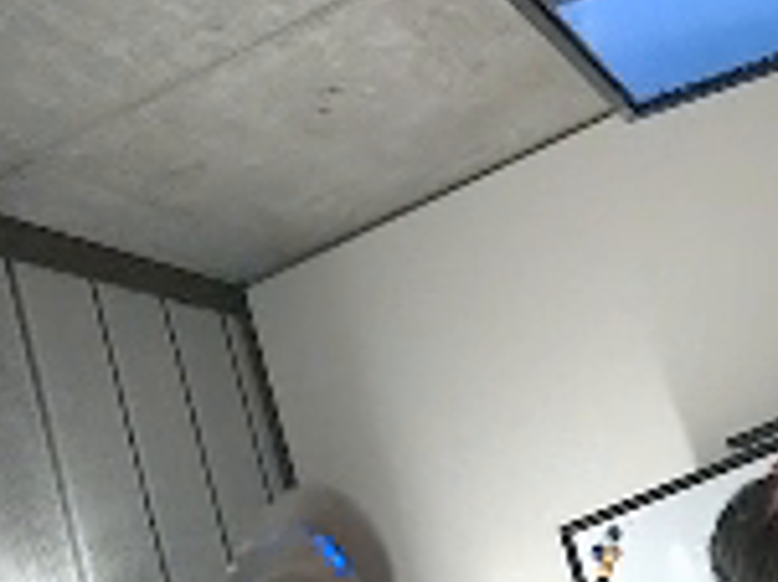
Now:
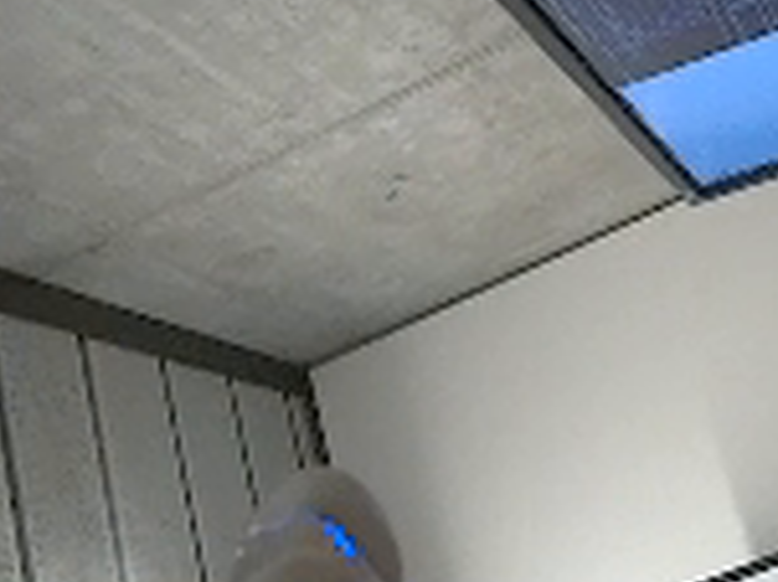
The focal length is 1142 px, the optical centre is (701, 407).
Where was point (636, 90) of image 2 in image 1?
[571, 8]
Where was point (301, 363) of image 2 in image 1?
[237, 281]
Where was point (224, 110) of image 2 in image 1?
[147, 26]
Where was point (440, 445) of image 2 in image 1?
[381, 363]
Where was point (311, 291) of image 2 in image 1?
[244, 207]
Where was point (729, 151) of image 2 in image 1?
[664, 68]
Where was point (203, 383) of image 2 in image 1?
[137, 305]
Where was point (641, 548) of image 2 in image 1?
[585, 460]
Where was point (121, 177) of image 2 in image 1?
[42, 96]
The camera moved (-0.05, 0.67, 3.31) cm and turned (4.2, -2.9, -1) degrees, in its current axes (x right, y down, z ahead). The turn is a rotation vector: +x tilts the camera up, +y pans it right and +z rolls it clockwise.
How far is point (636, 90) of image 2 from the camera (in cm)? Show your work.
In image 1: (571, 8)
Lens distortion: small, but non-square pixels can throw off triangulation
Estimated depth ≈ 110.2 cm
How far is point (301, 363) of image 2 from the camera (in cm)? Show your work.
In image 1: (237, 281)
Lens distortion: small, but non-square pixels can throw off triangulation
Estimated depth ≈ 263.4 cm
